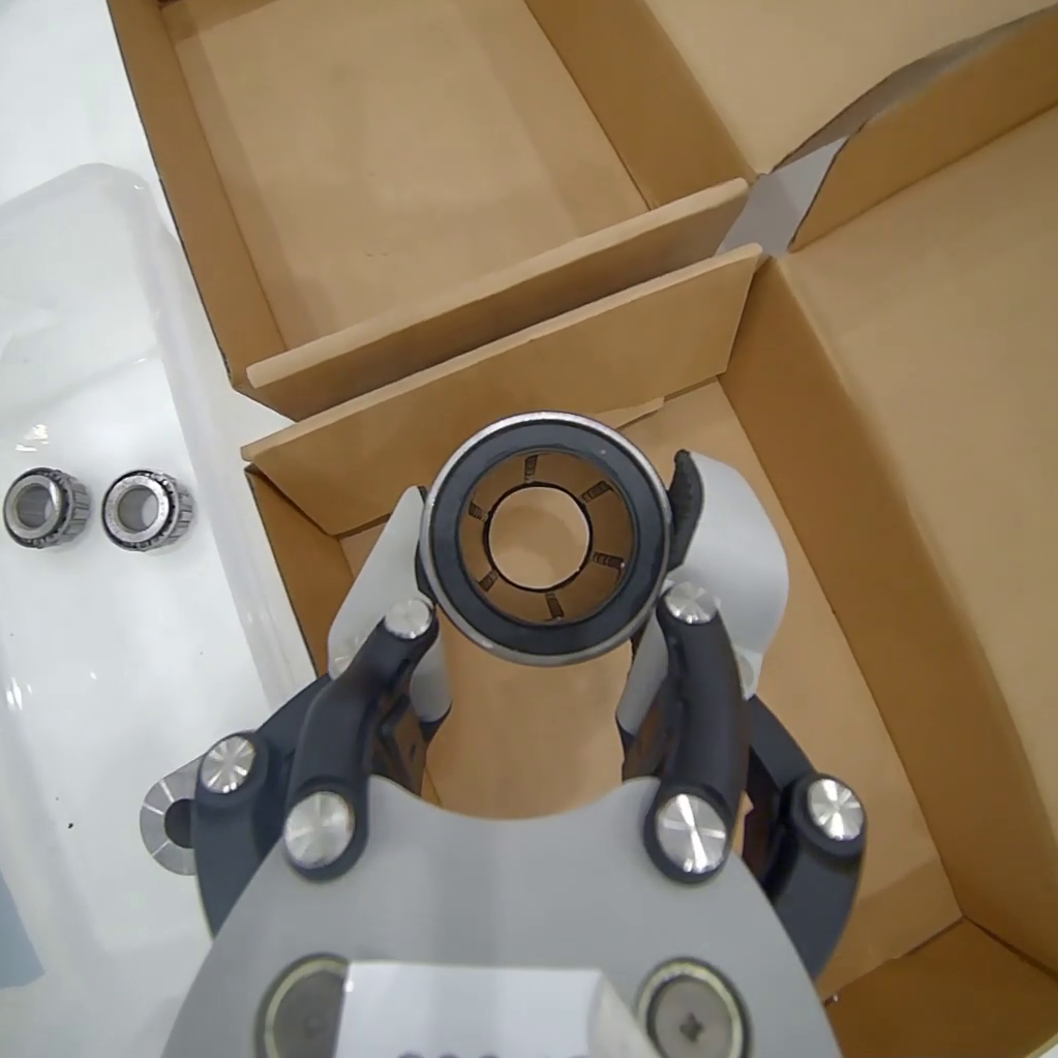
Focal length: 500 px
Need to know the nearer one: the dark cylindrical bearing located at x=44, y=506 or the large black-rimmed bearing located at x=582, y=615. The nearer one is the large black-rimmed bearing.
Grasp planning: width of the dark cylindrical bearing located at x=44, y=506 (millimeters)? About 40 millimeters across.
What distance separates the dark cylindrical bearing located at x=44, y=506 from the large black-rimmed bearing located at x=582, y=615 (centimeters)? Around 27.8 centimeters, point to point.
